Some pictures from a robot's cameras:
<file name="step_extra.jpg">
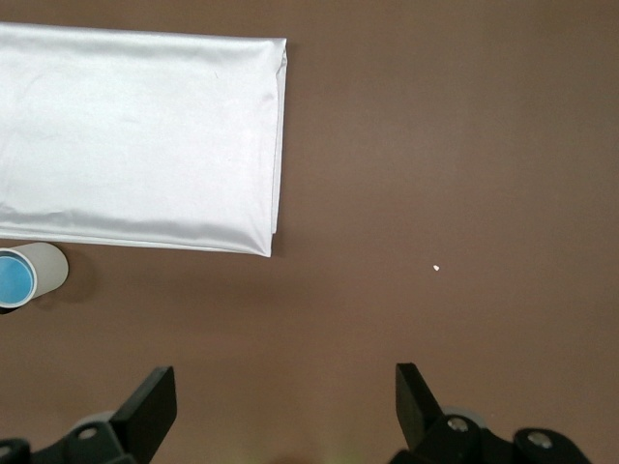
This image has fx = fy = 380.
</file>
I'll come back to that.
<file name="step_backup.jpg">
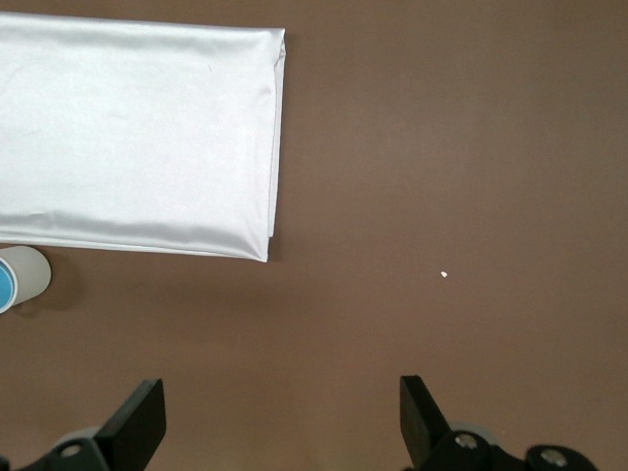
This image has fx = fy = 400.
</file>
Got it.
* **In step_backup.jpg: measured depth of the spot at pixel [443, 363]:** 66.1 cm
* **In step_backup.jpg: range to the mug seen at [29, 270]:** 59.8 cm
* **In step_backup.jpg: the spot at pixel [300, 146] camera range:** 61.8 cm
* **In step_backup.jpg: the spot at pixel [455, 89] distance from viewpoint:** 60.3 cm
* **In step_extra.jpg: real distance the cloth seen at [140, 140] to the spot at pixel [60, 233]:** 21.5 cm
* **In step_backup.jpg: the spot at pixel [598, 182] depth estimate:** 61.7 cm
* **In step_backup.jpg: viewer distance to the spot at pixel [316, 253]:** 64.0 cm
